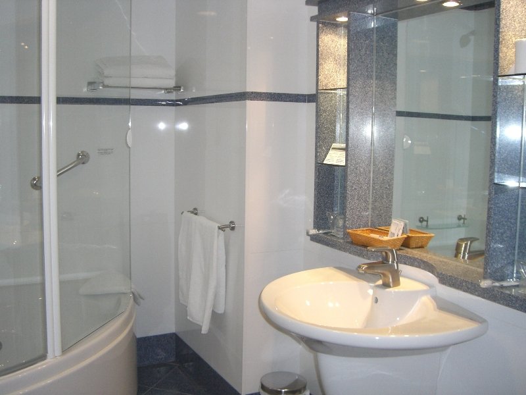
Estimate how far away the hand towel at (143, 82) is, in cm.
306.4
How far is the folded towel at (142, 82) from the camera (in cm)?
306.4
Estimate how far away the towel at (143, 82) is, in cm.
306.4
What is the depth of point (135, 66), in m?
2.998
